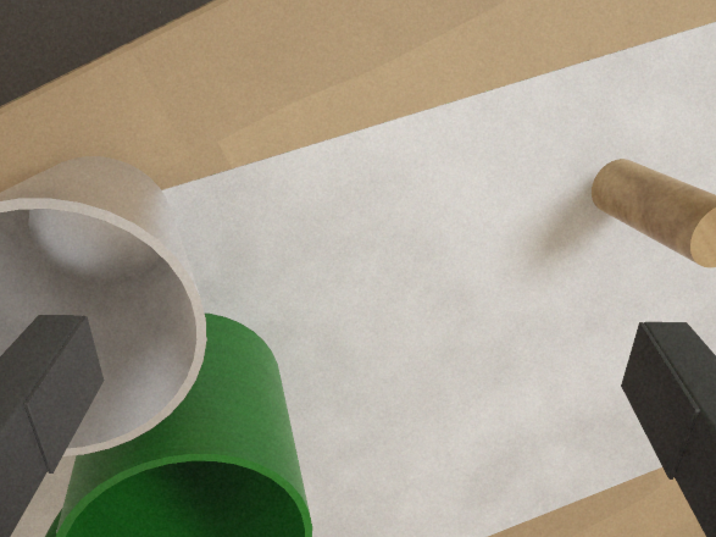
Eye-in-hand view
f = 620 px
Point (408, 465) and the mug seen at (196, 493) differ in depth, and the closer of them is the mug seen at (196, 493).
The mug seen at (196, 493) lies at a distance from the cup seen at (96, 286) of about 11.5 centimetres.
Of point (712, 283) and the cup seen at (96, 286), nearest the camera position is the cup seen at (96, 286).
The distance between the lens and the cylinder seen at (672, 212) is 27.0 centimetres.
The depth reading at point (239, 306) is 30.6 centimetres.
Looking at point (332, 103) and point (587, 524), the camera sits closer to point (332, 103).
